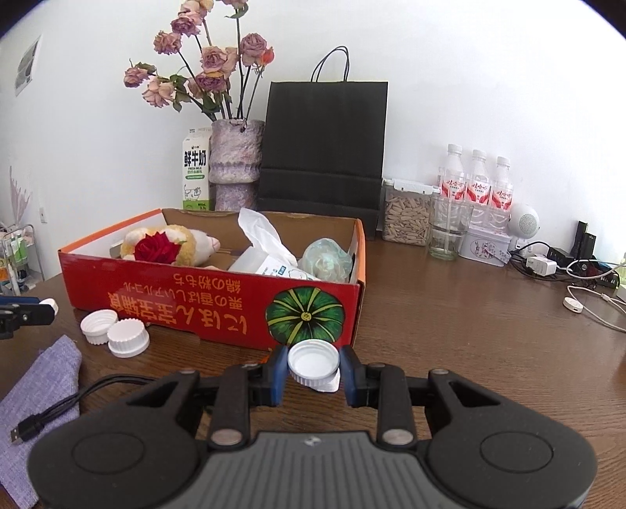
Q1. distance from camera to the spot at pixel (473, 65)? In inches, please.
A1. 18.1 inches

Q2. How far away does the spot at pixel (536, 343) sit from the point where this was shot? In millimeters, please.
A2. 255 millimeters

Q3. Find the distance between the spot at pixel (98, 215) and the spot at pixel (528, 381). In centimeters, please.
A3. 130.1 centimeters

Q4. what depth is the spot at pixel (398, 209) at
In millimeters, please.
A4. 547 millimeters

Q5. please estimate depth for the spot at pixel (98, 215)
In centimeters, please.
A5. 89.4 centimeters

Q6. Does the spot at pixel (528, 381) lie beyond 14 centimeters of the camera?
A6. yep

